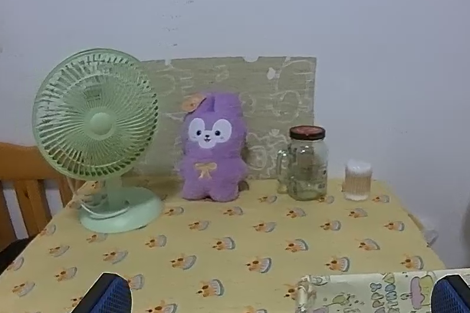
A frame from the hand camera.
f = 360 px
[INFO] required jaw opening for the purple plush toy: 4.7 inches
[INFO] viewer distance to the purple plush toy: 27.9 inches
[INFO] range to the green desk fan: 19.2 inches
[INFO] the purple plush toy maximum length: 8.7 inches
